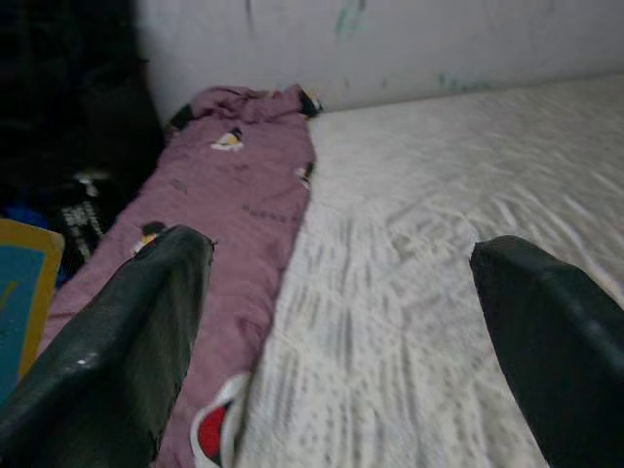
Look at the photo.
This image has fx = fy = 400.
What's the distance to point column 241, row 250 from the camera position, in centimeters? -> 68 centimeters.
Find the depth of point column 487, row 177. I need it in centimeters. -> 80 centimeters.
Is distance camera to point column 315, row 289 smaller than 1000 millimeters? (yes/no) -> Yes.
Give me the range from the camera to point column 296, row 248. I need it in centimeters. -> 70 centimeters.
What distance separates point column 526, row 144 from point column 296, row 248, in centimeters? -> 59 centimeters.
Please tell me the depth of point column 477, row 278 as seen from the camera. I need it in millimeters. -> 101 millimeters.
